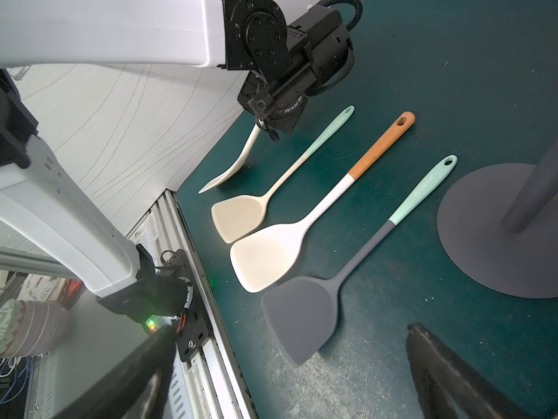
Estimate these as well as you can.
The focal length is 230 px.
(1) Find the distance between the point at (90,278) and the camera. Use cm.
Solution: It's roughly 31.0 centimeters from the lens.
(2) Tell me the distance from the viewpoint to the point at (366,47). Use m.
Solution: I'd say 0.469 meters.
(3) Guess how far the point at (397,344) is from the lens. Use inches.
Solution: Approximately 10.5 inches.
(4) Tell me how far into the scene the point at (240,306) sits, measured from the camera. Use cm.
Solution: I'd say 39.9 centimeters.
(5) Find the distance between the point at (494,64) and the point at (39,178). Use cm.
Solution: Straight line: 56.7 centimeters.
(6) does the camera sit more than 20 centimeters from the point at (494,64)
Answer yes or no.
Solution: yes
